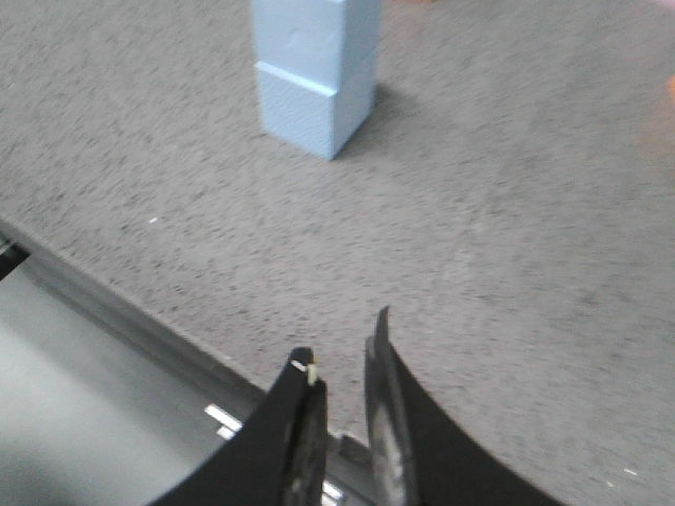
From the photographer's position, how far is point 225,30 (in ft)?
1.481

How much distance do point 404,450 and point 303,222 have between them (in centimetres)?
27.6

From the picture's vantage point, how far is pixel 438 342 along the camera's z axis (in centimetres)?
30.2

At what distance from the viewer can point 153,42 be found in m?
0.439

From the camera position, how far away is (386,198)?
358 millimetres

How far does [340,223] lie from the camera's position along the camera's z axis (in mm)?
345

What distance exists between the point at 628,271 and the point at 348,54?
0.726 ft

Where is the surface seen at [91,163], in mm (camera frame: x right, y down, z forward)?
(-172, -63, 365)

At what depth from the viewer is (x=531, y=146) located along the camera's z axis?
15.36 inches

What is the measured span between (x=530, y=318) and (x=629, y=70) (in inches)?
10.54

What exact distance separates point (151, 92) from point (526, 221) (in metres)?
0.296

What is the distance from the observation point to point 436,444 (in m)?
0.075

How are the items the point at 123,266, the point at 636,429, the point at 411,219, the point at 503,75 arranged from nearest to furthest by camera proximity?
1. the point at 636,429
2. the point at 123,266
3. the point at 411,219
4. the point at 503,75

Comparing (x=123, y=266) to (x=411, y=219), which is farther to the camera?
(x=411, y=219)

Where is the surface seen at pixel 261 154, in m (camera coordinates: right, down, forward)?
(-0.055, -0.072, 0.375)

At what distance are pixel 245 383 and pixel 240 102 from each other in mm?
222

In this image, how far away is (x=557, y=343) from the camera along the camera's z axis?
0.999 feet

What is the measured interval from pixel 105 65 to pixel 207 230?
0.626 ft

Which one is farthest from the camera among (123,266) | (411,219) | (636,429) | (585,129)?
(585,129)

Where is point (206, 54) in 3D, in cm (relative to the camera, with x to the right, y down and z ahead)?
(-11.0, -16.6, 43.4)

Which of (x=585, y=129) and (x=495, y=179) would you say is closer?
(x=495, y=179)

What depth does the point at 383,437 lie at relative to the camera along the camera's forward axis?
0.298ft
